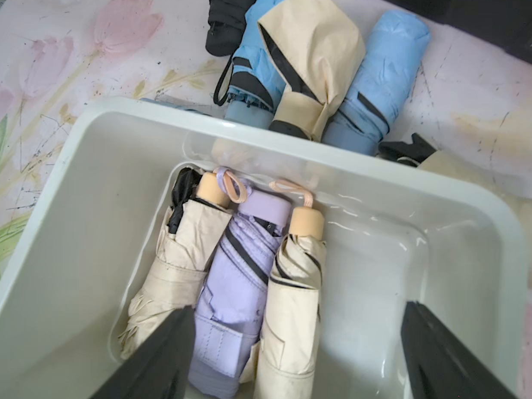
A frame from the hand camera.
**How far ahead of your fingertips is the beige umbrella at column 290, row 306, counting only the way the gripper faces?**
3.6 in

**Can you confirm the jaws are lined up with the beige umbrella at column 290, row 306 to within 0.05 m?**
No

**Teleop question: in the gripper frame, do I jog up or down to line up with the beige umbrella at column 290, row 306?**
Down

